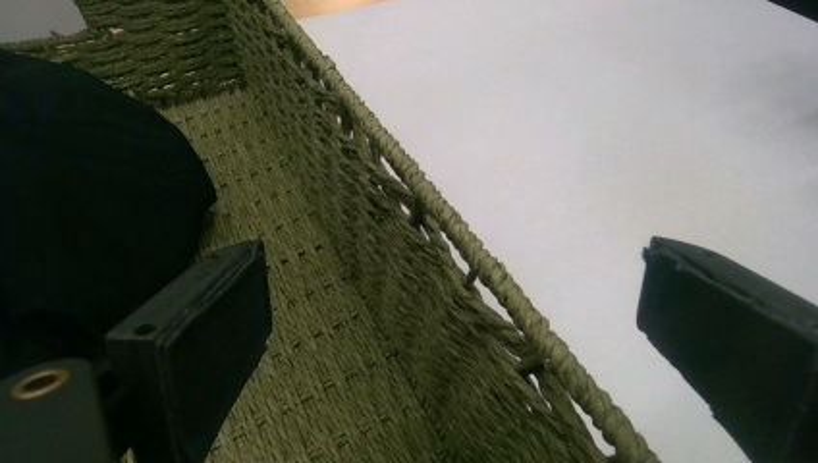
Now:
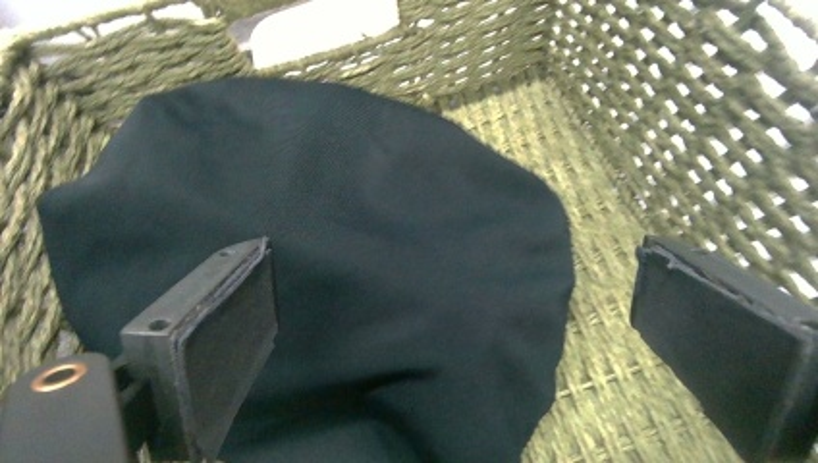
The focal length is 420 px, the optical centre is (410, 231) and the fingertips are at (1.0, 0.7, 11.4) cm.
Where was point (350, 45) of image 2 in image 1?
[40, 40]
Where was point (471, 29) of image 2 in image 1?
[162, 40]
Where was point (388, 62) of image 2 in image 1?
[84, 59]
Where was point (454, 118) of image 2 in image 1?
[164, 115]
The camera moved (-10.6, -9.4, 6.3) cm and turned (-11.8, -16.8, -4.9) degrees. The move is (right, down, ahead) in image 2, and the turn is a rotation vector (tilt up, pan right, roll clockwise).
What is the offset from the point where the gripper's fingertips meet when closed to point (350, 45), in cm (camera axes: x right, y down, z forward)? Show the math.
In image 1: (40, 40)
Lens distortion: small
Without the rotation = (40, 40) rotated by (11.8, 16.8, 4.9) degrees = (208, -53)
Parallax in x = 208 - 350 = -142 px
Pixels from centre = 208 - 410 = -202 px
Depth = (focal length * move right - pixels from centre * move ahead) / parallax = (420 * (-10.6) - (-202) * 6.3) / (-142) = (-4452 - (-1272.6)) / (-142) = -3179.4 / (-142) = 22.4 cm
Right of the camera = (x - centre x) * depth / focal length = (350 - 410) * 22.4 / 420 = -3.2 cm
Down from the camera = (y - centre y) * depth / focal length = (45 - 231) * 22.4 / 420 = -9.9 cm
From the fingertips = (right, down, depth) - fingertips = (-3.2, -9.9, 22.4) - (1.0, 0.7, 11.4) = (-4.2, -10.6, 11.0) cm
Between the fingers? no
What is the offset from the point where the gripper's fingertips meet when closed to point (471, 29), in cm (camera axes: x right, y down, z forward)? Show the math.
In image 1: (162, 40)
Lens distortion: small
Without the rotation = (162, 40) rotated by (11.8, 16.8, 4.9) degrees = (308, -62)
Parallax in x = 308 - 471 = -163 px
Pixels from centre = 308 - 410 = -102 px
Depth = (focal length * move right - pixels from centre * move ahead) / parallax = (420 * (-10.6) - (-102) * 6.3) / (-163) = (-4452 - (-642.6)) / (-163) = -3809.4 / (-163) = 23.4 cm
Right of the camera = (x - centre x) * depth / focal length = (471 - 410) * 23.4 / 420 = 3.4 cm
Down from the camera = (y - centre y) * depth / focal length = (29 - 231) * 23.4 / 420 = -11.3 cm
From the fingertips = (right, down, depth) - fingertips = (3.4, -11.3, 23.4) - (1.0, 0.7, 11.4) = (2.4, -12.0, 12.0) cm
Between the fingers? no
